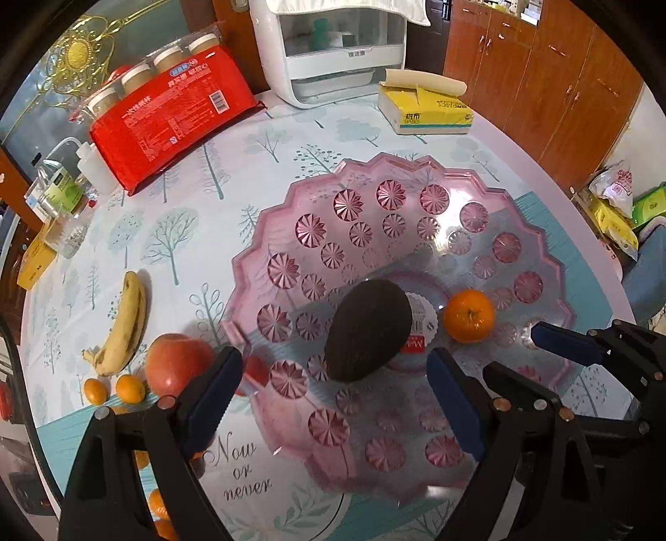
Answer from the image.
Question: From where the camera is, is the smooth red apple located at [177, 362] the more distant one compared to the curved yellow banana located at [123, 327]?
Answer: no

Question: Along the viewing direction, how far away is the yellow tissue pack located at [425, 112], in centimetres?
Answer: It's about 29.9 cm away.

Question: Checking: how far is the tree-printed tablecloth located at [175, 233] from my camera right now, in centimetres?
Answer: Approximately 28.5 cm.

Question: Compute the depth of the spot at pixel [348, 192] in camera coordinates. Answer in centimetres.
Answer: Roughly 22.2 cm.

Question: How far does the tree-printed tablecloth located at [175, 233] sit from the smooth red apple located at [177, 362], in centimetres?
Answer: Around 19.6 cm.

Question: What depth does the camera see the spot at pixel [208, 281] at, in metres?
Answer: Around 0.252 m.

